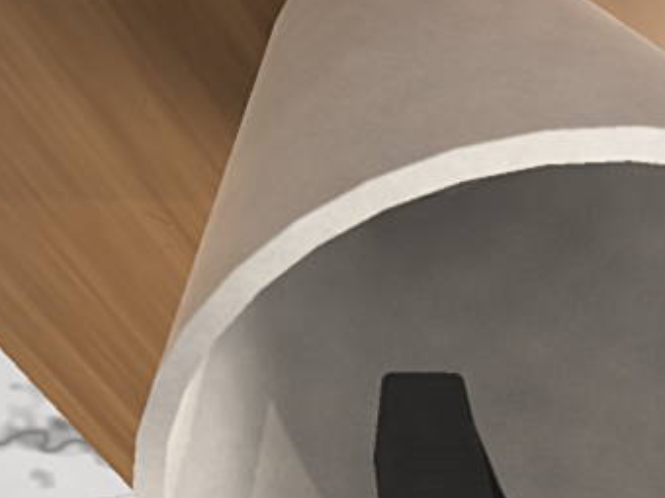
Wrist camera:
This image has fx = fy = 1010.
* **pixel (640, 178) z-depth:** 160 mm
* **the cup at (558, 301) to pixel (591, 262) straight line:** 8 mm
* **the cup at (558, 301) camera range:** 169 mm
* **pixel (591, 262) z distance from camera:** 168 mm
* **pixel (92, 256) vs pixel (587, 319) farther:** Pixel (92, 256)
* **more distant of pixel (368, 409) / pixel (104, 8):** Pixel (104, 8)
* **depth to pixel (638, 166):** 160 mm
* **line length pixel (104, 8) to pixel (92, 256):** 55 mm
